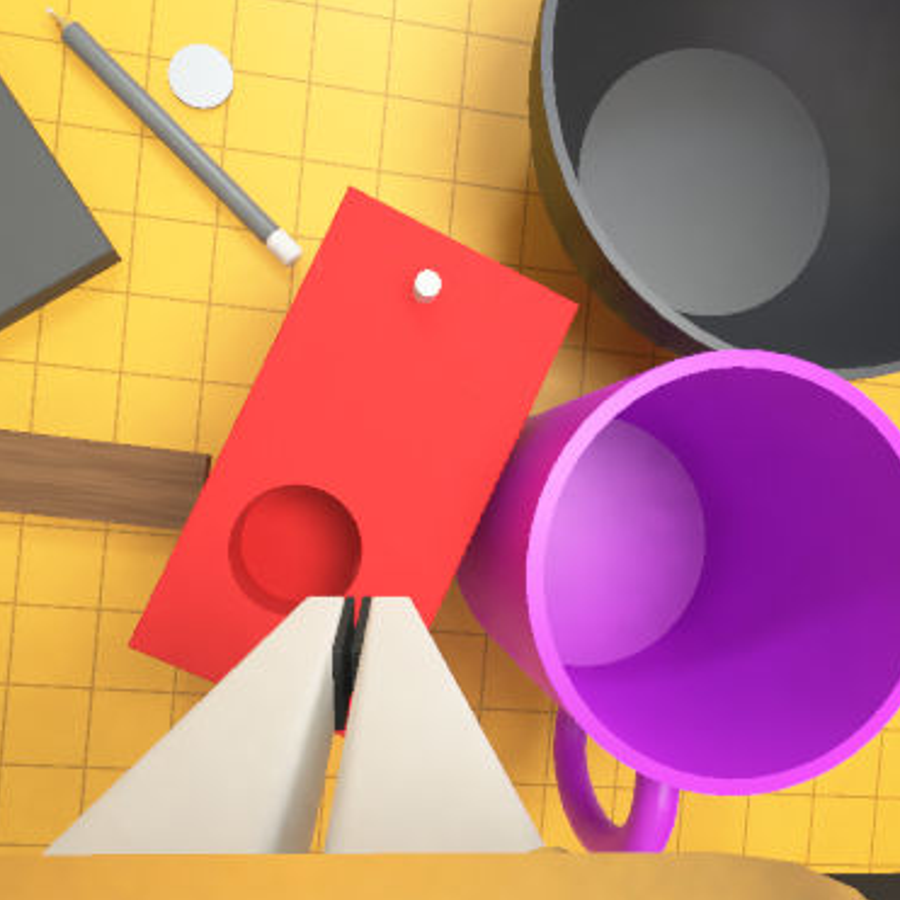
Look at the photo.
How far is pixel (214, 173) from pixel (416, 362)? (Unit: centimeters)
11.2 cm

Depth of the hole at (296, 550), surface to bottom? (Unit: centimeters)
2.3 cm

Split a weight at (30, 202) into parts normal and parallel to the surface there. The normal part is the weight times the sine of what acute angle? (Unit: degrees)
90°

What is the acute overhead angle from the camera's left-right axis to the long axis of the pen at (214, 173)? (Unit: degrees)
45°

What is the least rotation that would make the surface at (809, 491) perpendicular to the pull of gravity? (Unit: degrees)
90°

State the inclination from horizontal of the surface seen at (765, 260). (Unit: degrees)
0°

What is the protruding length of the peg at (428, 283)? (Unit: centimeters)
0.7 cm

